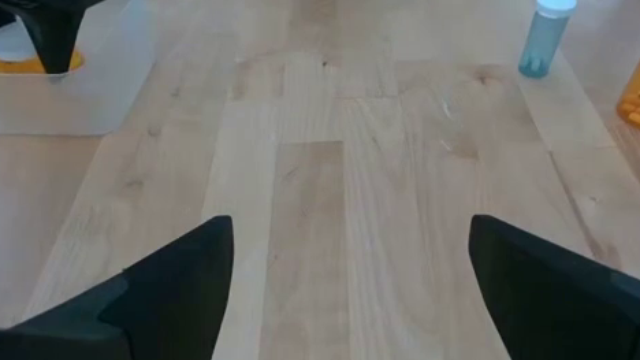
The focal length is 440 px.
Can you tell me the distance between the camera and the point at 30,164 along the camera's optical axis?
0.328 m

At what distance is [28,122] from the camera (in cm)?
33.5

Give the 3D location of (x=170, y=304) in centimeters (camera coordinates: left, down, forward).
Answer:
(2.4, 2.0, 7.2)

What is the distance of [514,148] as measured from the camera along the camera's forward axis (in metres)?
0.305

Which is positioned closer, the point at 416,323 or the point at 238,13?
the point at 416,323

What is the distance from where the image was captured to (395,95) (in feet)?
1.139

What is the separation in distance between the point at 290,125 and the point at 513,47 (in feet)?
0.674

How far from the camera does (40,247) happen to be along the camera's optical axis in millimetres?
281

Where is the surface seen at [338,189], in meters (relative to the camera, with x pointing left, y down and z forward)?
(-0.012, 0.006, 0.294)

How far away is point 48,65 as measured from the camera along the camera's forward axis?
0.952 feet

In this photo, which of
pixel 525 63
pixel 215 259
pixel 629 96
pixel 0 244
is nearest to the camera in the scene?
pixel 215 259

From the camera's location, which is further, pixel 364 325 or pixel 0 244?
pixel 0 244

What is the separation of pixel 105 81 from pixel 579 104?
34.9cm

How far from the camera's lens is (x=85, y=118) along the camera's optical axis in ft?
1.072

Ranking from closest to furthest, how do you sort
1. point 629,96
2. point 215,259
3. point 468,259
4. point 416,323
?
point 215,259 → point 416,323 → point 468,259 → point 629,96

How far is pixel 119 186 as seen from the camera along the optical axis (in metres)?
0.309

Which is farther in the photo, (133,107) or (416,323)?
(133,107)

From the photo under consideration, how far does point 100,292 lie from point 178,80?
339mm

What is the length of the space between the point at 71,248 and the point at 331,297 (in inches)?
6.64

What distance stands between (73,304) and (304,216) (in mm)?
219

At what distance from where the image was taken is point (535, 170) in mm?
292

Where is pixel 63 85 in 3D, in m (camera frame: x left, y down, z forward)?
(0.176, -0.065, 0.298)

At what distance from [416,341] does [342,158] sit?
0.131 m
